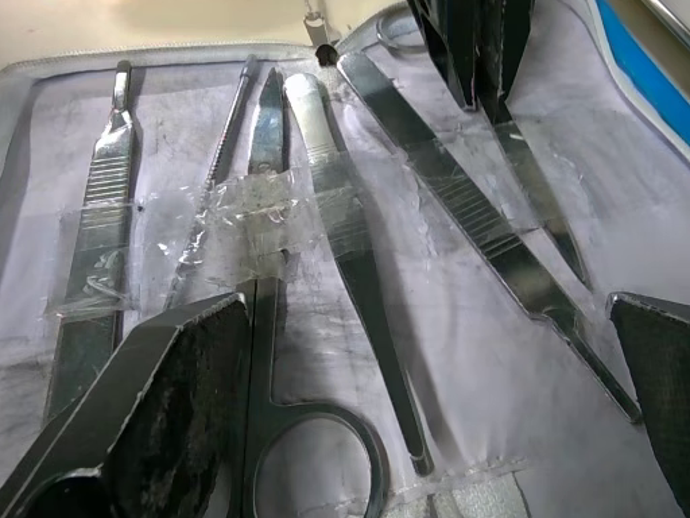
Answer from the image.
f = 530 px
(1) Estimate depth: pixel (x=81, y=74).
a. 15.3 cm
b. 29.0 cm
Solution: a
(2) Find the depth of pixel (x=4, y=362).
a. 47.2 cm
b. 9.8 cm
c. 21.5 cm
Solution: b
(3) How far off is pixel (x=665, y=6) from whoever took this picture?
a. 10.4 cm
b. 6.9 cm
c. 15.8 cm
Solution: c
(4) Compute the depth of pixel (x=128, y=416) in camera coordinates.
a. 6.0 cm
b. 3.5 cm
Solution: a
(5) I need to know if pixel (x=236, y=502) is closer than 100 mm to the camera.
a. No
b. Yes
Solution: b
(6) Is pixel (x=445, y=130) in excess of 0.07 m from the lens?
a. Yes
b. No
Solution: a
